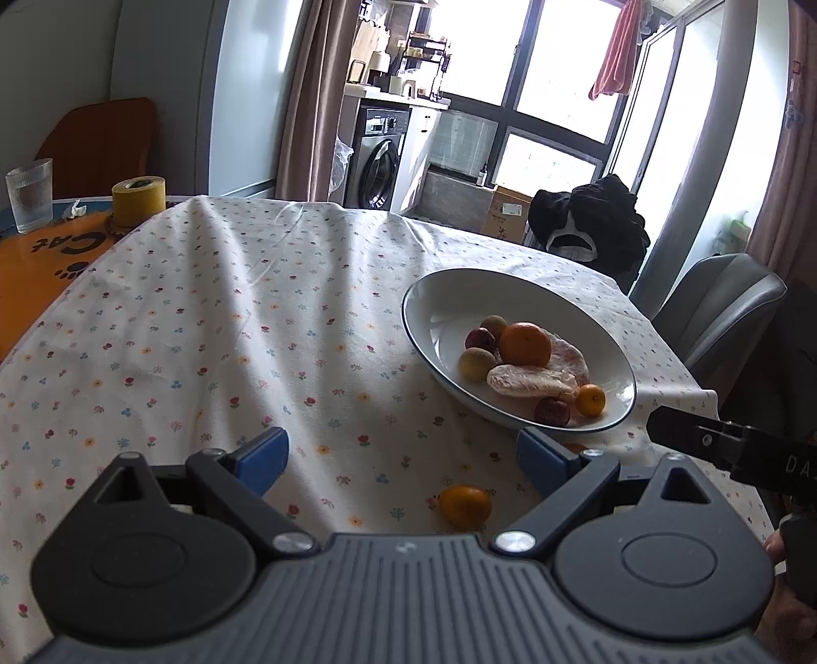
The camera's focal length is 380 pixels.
(1) In the image, is the small orange fruit at [466, 505] up or down from the round brown-green fruit at [475, 362]?
Solution: Down.
(2) From the viewpoint of the camera, is the small orange fruit at [466, 505] to the right or left of the yellow tape roll?
Solution: Right.
(3) Is the round brown-green fruit at [475, 362] at a larger or smaller distance from the camera than the small orange fruit at [466, 505]? Say farther or closer.
Solution: Farther.
(4) To reach the small orange fruit at [466, 505], which is stationary, would the white bowl at [443, 305] move closer to the camera or farther from the camera?
Solution: Closer.
(5) To land on the yellow tape roll, should the white bowl at [443, 305] move up or down on screen?
Solution: Up.
